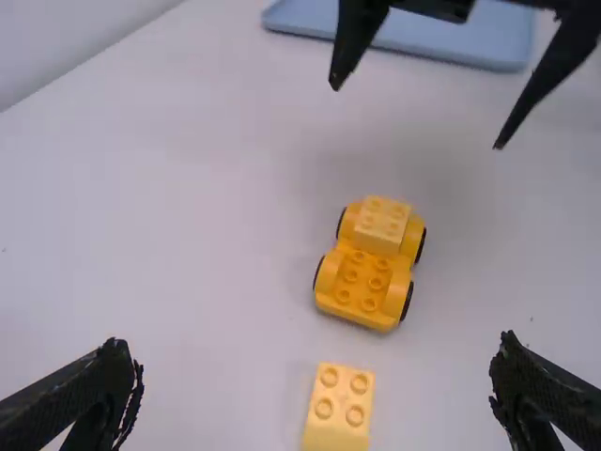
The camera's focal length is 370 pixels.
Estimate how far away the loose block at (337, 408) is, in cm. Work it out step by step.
Physical size ~ 3.1 cm
Edge pixels: (309, 405), (370, 412)
Apparent size = sqrt((370 - 309)**2 + (412 - 405)**2) = 61 px
Distance from the camera = focal length * physical size / apparent size = 370 * 3.1 / 61 = 18.8 cm
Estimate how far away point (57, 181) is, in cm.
32.9
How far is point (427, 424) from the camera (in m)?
0.197
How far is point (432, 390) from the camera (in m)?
0.208
